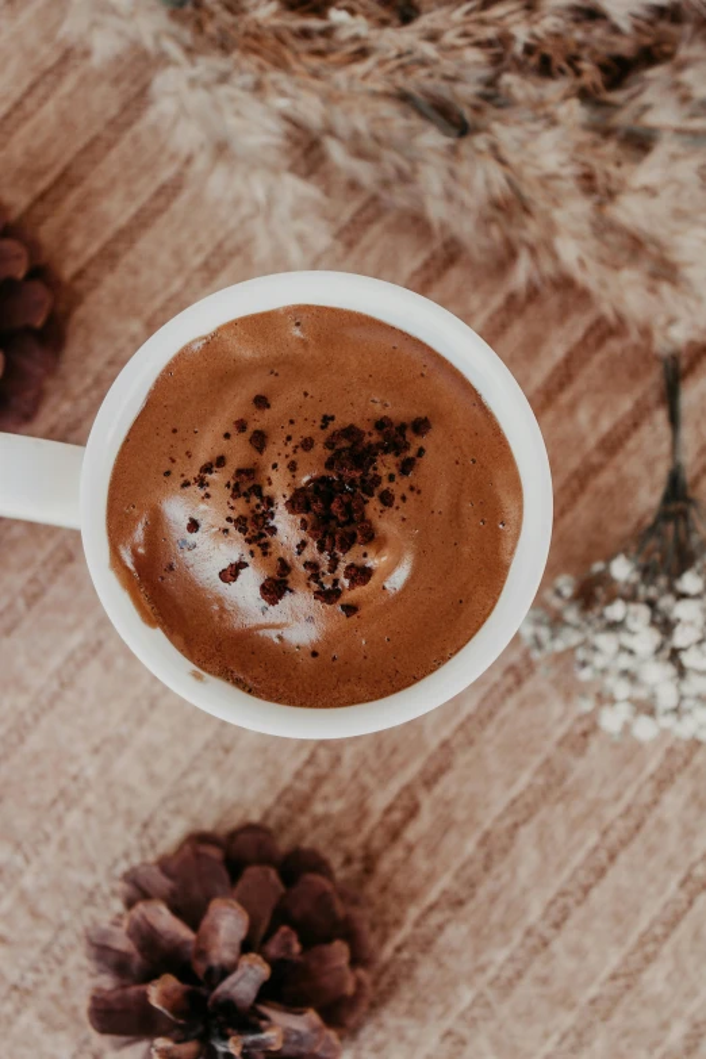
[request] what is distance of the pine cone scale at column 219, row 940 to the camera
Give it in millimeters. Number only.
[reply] 295
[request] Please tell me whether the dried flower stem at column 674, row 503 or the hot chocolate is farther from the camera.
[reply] dried flower stem
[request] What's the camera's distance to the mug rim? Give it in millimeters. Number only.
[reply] 257
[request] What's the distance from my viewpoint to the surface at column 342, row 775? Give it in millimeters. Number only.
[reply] 319
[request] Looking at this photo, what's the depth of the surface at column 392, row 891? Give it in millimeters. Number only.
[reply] 320
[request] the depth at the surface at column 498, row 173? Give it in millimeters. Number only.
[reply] 299
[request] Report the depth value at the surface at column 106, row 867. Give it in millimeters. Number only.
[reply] 320
